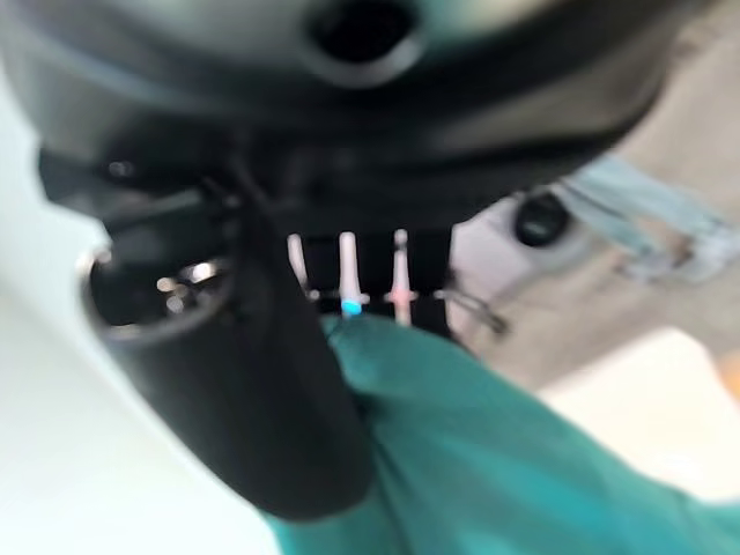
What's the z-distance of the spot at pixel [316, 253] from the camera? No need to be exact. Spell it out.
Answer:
five inches
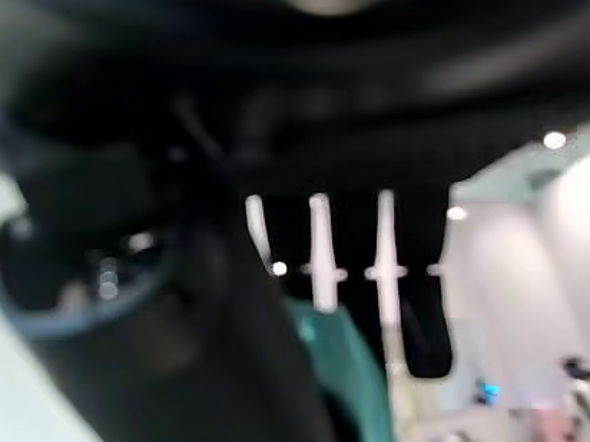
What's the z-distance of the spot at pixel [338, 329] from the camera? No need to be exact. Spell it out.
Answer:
four inches
